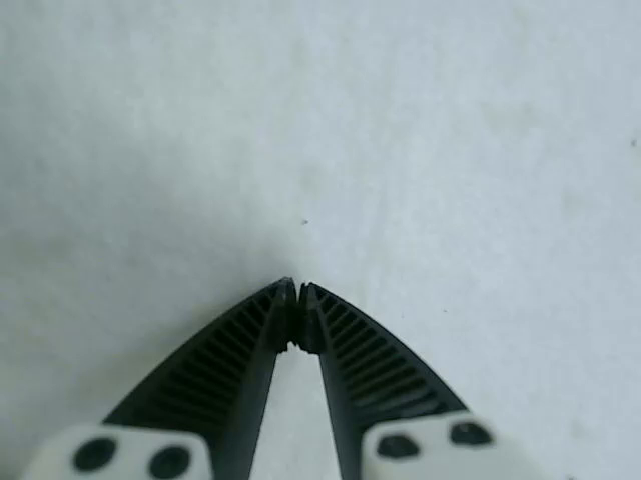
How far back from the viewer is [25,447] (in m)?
0.127

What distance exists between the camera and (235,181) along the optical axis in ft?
0.460

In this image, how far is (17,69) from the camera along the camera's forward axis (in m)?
0.120

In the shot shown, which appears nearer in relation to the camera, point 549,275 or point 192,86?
point 192,86

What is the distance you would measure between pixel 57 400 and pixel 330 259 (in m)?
0.091

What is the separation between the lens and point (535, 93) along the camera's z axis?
0.571 feet

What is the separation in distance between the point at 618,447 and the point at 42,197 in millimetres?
260

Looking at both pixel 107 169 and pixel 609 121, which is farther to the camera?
pixel 609 121

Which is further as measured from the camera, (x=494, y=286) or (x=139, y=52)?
(x=494, y=286)

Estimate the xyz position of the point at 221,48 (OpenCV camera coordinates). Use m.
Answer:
(-0.033, -0.057, 0.135)

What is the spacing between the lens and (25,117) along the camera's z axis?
0.121 metres

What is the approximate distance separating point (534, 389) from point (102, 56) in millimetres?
201

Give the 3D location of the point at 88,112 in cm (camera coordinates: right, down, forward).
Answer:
(-6.7, -3.6, 12.6)

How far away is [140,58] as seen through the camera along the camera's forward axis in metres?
0.129

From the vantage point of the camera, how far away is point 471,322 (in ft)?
0.584

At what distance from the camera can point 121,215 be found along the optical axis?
0.131 m

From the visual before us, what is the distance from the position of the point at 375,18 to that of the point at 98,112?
0.090 metres

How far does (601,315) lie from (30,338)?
0.218 metres

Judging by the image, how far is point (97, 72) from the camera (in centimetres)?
12.6

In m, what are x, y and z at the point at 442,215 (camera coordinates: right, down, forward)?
(0.041, -0.009, 0.168)

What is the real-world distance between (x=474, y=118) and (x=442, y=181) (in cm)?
2.6
